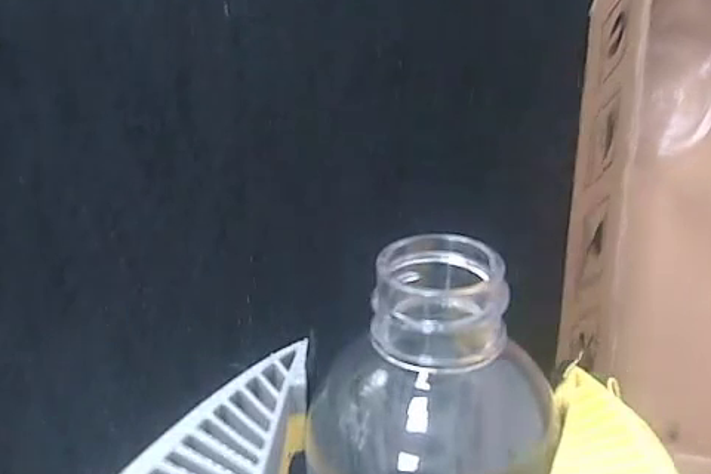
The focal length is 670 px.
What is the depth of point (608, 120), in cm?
20.3
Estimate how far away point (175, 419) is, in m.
0.21
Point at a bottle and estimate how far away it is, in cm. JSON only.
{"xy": [431, 416], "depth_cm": 10.7}
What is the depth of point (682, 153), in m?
0.24
